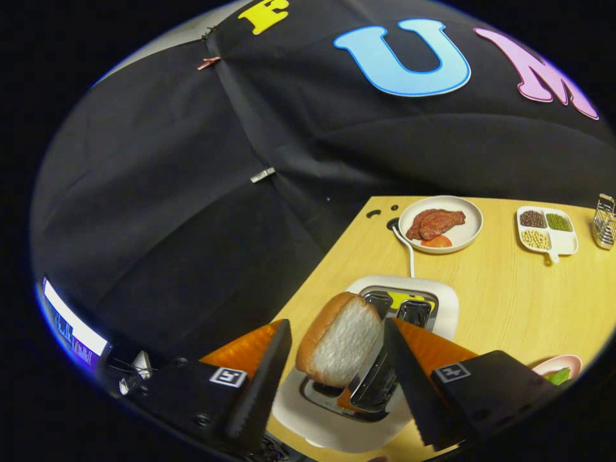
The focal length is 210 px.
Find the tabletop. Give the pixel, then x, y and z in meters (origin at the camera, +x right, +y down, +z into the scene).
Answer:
(499, 301), at (0.303, 0.131, 0.213)

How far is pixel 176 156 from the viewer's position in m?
0.65

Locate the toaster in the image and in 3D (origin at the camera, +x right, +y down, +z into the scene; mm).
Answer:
(435, 301), at (110, 72, 151)

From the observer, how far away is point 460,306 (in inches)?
9.97

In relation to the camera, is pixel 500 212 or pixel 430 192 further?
pixel 430 192

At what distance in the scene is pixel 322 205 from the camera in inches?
37.14

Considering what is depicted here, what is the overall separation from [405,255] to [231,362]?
41.8 centimetres

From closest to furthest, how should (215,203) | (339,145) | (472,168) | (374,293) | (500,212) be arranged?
(374,293) → (500,212) → (472,168) → (339,145) → (215,203)

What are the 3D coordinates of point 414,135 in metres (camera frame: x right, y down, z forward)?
(0.285, -0.316, 0.479)

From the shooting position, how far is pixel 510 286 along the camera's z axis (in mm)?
218

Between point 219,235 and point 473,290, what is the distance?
812 mm

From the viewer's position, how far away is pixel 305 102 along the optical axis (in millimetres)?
604

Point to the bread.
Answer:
[339,339]

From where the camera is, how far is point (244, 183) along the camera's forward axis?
2.753ft

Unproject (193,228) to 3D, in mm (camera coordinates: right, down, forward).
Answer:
(-434, -14, 711)

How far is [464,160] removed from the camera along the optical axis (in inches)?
16.73

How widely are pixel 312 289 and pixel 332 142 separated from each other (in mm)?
558

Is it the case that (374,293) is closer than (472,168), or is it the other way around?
(374,293)

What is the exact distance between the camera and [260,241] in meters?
0.88

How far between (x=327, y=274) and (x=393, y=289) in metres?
0.32
